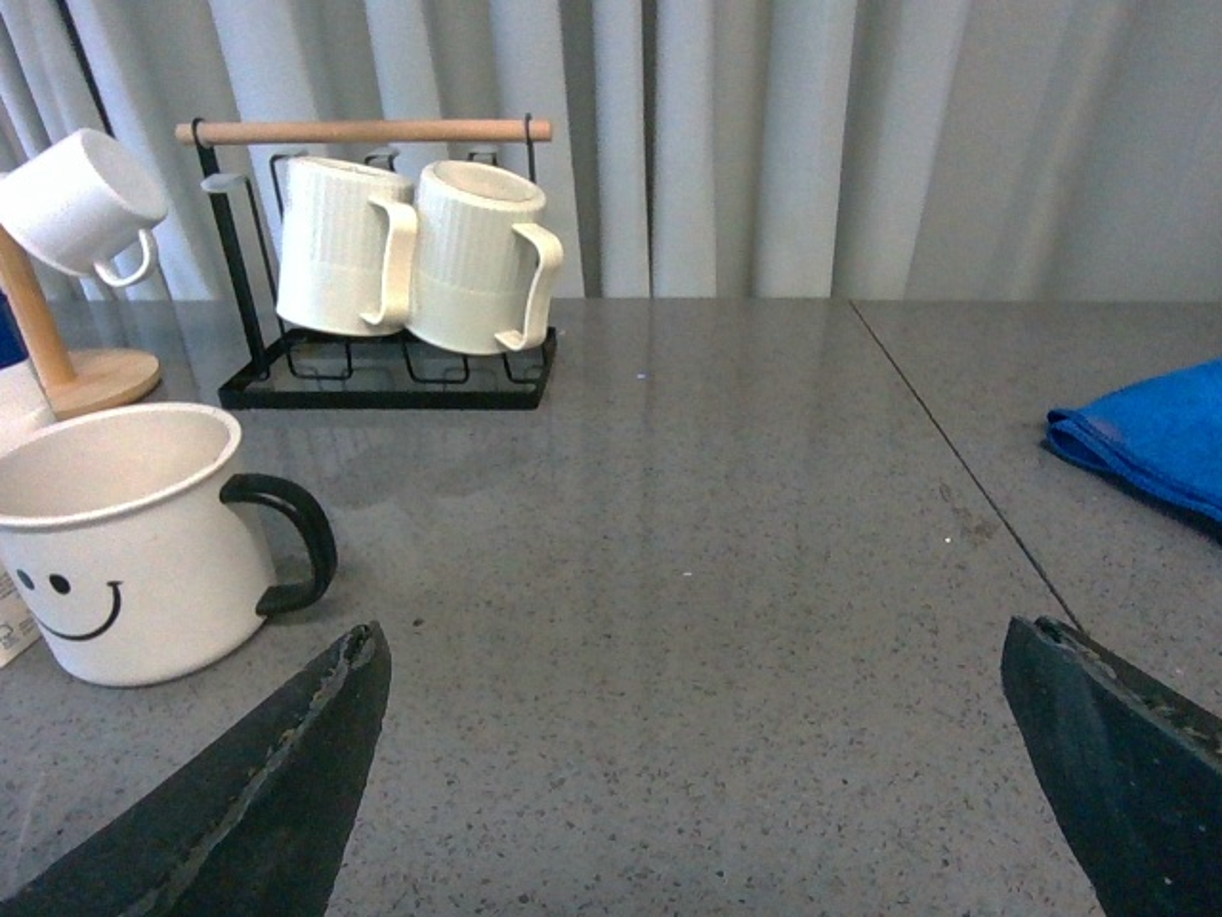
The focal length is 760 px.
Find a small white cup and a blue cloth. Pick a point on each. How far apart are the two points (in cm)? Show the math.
Small white cup: pixel (350, 218), depth: about 45.6 cm
Blue cloth: pixel (1152, 434), depth: about 43.6 cm
Difference in the image plane: about 48.8 cm
Depth difference = 45.6 - 43.6 = 2.0 cm
Total distance = sqrt(difference in the image plane^2 + depth difference^2) = sqrt(48.8^2 + 2.0^2) = 48.8 cm
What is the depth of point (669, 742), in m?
0.281
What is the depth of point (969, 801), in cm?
25.8
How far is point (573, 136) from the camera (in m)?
0.695
